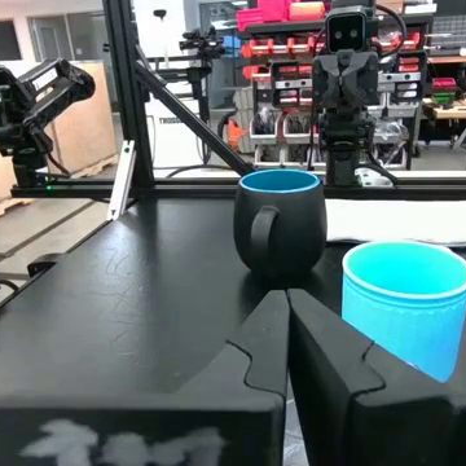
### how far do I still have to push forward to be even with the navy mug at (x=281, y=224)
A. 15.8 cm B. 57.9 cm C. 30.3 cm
C. 30.3 cm

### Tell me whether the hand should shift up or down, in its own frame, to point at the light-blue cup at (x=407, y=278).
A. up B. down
B. down

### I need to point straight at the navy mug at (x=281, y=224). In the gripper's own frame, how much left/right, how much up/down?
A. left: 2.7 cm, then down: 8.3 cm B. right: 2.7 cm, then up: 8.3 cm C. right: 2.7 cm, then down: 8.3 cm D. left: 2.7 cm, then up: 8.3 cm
C. right: 2.7 cm, then down: 8.3 cm

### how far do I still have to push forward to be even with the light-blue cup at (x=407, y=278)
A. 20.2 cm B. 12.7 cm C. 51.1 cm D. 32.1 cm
A. 20.2 cm

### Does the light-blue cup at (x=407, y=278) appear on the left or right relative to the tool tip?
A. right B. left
A. right

